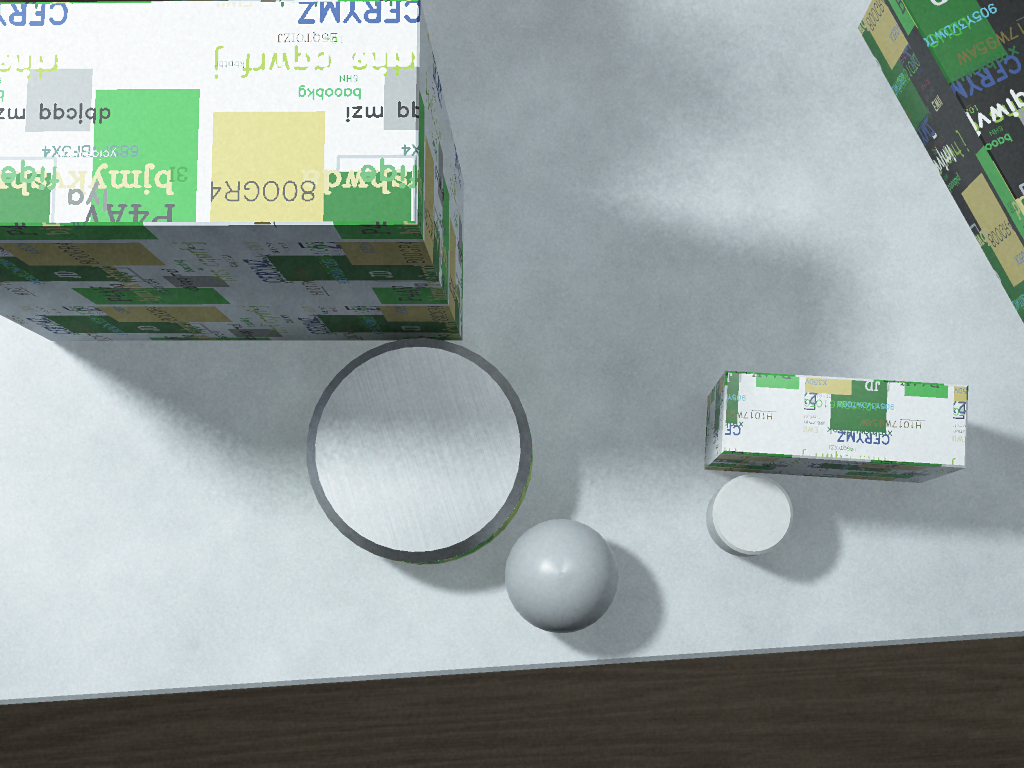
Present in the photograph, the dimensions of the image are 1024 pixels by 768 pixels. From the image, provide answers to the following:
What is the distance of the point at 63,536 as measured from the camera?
0.632 meters

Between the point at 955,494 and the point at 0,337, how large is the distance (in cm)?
38.5

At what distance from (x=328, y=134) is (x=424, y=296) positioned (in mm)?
110

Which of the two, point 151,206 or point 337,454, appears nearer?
point 151,206

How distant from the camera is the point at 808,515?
2.047 feet

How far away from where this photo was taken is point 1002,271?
24.62 inches

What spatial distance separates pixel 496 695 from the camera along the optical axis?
1.454 meters

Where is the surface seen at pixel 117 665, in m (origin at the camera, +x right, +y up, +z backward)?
(-0.154, -0.110, -0.625)

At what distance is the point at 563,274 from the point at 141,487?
18.8 cm

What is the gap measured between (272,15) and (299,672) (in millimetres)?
276

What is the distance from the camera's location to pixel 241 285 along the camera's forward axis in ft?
1.732

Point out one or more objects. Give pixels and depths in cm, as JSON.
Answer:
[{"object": "box", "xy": [836, 427], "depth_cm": 55.6}, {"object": "ball", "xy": [561, 576], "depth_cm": 58.1}]

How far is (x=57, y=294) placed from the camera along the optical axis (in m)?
0.545

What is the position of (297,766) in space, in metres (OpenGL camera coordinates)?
(-0.195, -0.347, -1.451)

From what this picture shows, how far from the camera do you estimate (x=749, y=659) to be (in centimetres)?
145.1

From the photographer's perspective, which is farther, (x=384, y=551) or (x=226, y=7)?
(x=384, y=551)

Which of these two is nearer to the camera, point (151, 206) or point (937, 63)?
point (151, 206)

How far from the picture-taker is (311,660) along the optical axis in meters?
0.622
